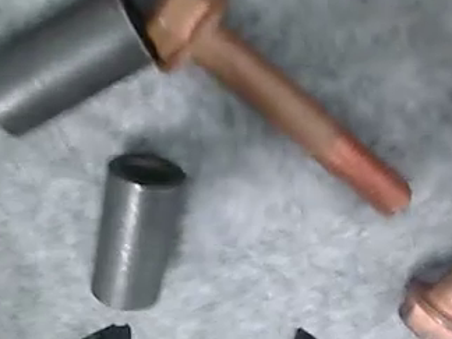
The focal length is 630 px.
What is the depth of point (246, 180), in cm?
15.5
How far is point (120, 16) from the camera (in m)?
0.12
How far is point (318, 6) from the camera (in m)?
0.13
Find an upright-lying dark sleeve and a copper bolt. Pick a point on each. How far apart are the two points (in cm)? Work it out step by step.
Upright-lying dark sleeve: pixel (136, 228), depth ≈ 14.2 cm
Copper bolt: pixel (274, 91), depth ≈ 13.3 cm
Offset in the image plane ≈ 4.1 cm
Depth offset = 14.2 - 13.3 = 0.9 cm
Total distance = √(offset in the image plane² + depth offset²) = √(4.1² + 0.9²) = 4.2 cm
